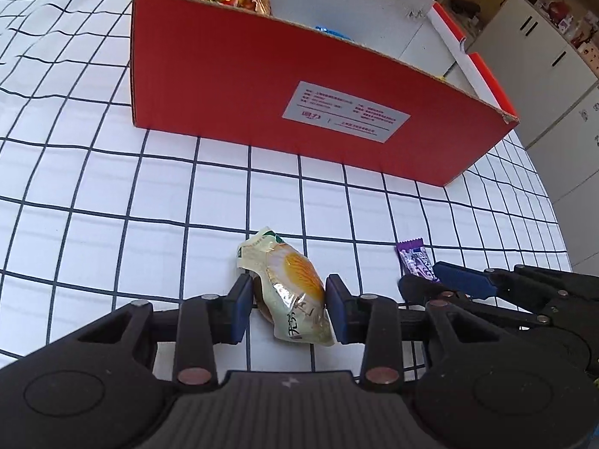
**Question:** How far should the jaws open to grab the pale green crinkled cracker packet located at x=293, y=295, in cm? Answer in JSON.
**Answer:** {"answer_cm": 3.4}

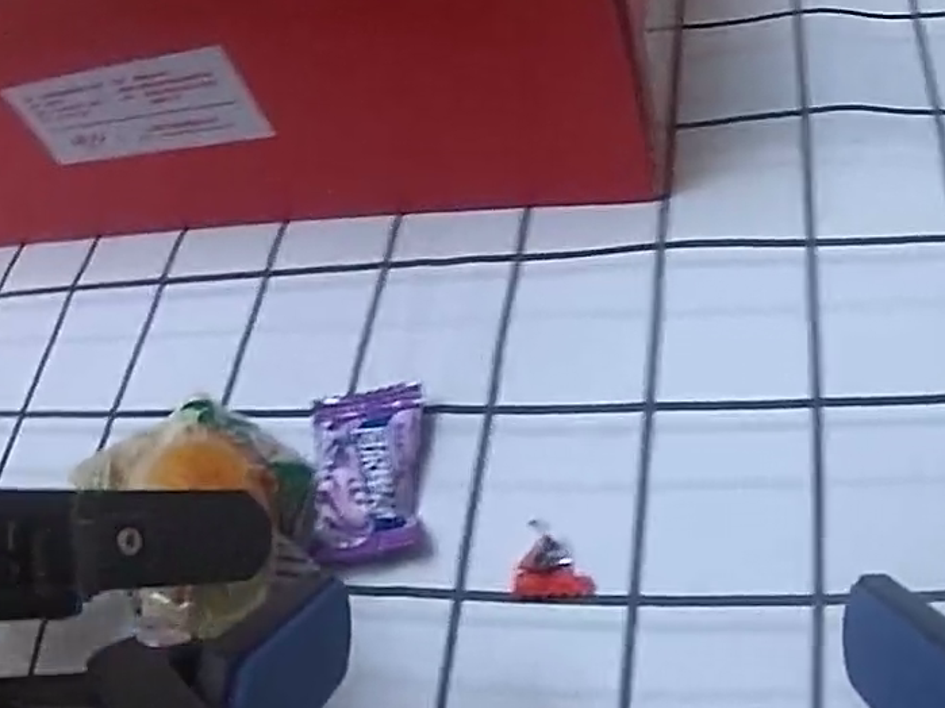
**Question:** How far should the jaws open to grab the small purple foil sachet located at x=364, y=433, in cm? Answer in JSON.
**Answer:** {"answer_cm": 2.5}

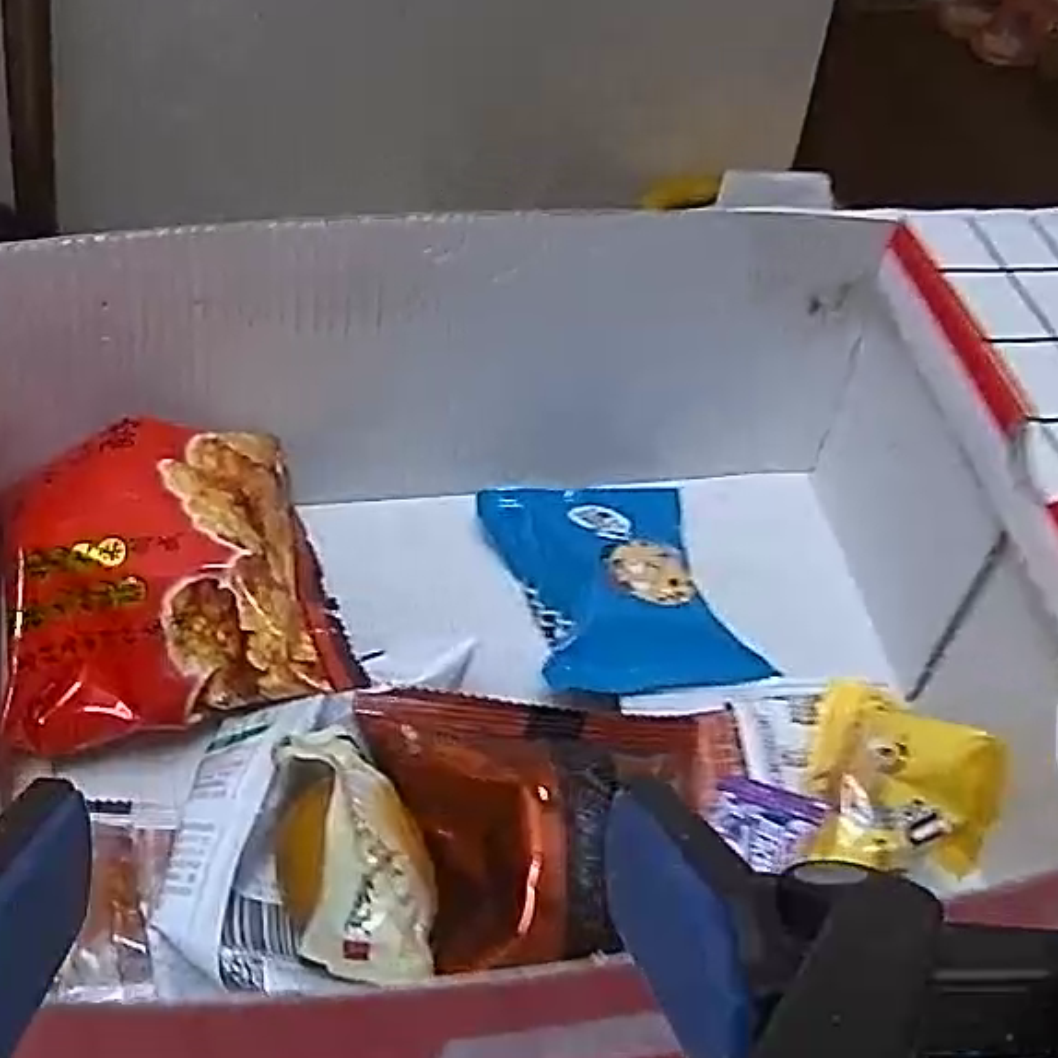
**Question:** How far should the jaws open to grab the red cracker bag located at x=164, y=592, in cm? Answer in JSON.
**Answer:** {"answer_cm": 8.3}

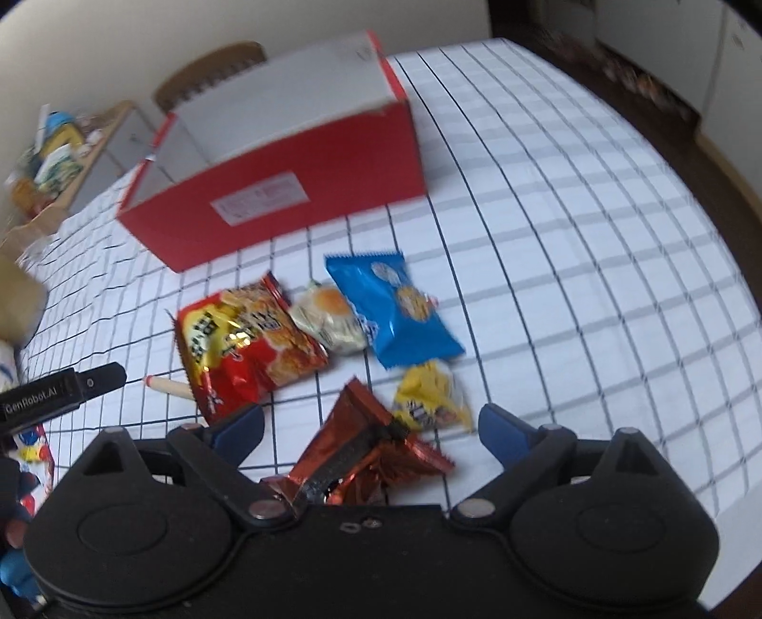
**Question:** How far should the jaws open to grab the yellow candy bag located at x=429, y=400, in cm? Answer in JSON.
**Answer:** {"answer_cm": 4.1}

